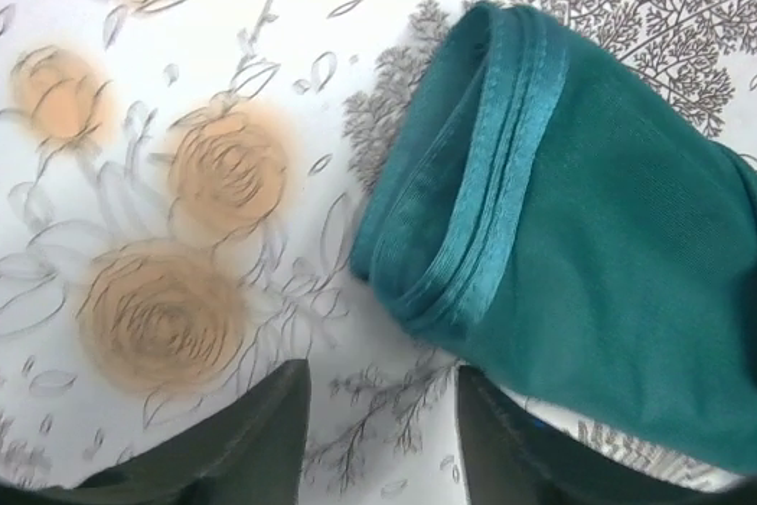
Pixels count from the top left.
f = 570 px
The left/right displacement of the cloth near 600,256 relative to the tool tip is 5.6 cm right.
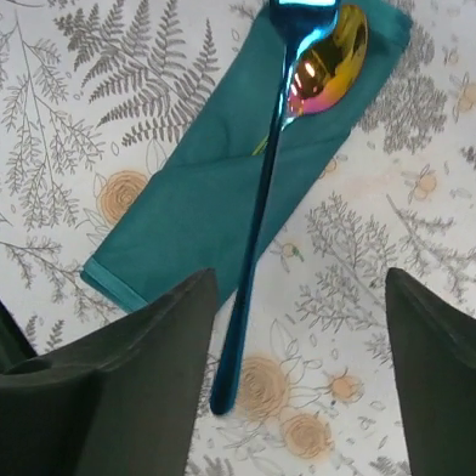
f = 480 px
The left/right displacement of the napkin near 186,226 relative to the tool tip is 6.9 cm left.
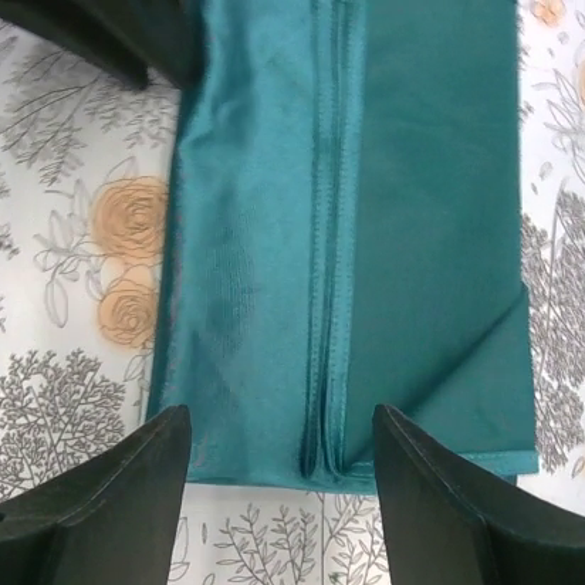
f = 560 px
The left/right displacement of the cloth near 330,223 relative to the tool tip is 2.0 cm right.
